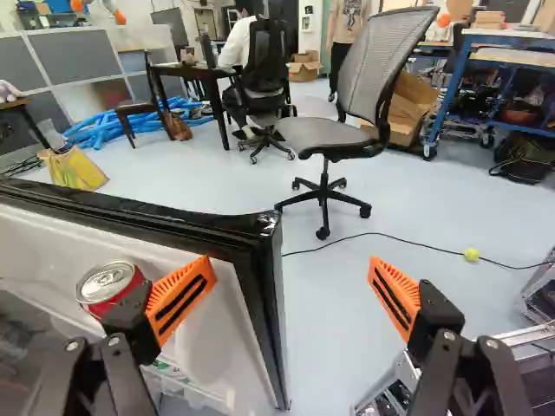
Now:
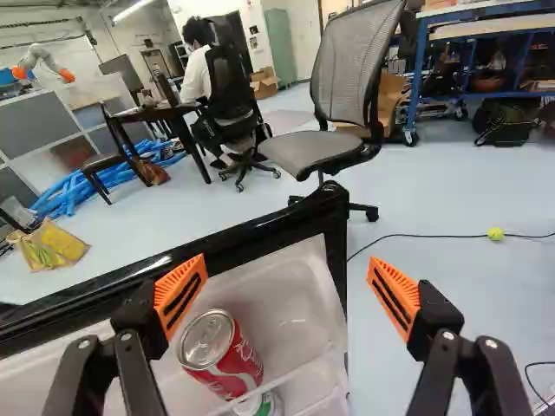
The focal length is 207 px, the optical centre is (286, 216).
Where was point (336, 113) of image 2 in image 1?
[354, 108]
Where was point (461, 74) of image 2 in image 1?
[495, 101]
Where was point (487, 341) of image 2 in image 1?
on the gripper
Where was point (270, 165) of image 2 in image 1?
[286, 146]
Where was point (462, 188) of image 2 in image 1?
[459, 209]
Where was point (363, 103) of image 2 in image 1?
[377, 103]
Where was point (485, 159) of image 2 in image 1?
[493, 188]
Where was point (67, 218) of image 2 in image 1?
[93, 151]
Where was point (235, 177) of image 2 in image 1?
[252, 149]
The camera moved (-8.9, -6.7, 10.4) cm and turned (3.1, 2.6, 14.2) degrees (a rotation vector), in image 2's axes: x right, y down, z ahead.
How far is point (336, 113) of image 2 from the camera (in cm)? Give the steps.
In image 1: (354, 108)
Lens distortion: small
Without the rotation = (354, 108) rotated by (-3.1, -2.6, -14.2) degrees = (316, 111)
Parallax in x = 316 - 336 = -20 px
Pixels from centre = 316 - 286 = 30 px
Depth = (focal length · move right - pixels from centre · move ahead) / parallax = (207 · (-8.9) - 30 · 10.4) / (-20) = (-1842.3 - 312) / (-20) = -2154.3 / (-20) = 107.7 cm
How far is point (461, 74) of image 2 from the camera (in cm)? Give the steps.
In image 1: (495, 101)
Lens distortion: too large to triangulate
Depth by eye ≈ 161.6 cm
